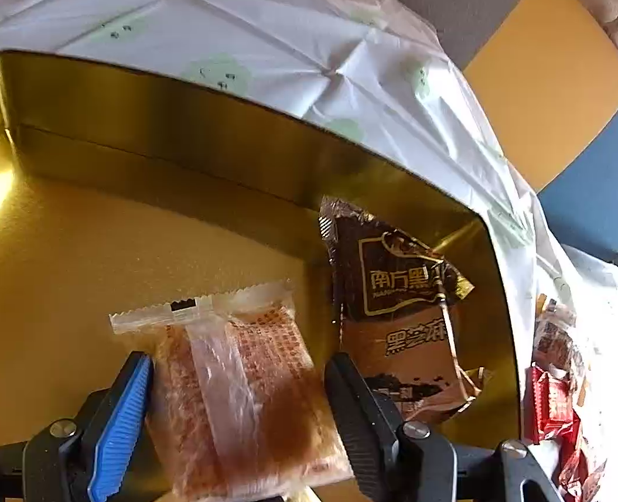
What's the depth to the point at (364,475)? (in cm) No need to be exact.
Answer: It's roughly 7cm from the lens.
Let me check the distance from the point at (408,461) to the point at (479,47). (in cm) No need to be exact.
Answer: roughly 91cm
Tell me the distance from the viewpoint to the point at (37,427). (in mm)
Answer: It's 91mm away.
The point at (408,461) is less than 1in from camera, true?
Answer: nope
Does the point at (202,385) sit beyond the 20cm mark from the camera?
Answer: nope
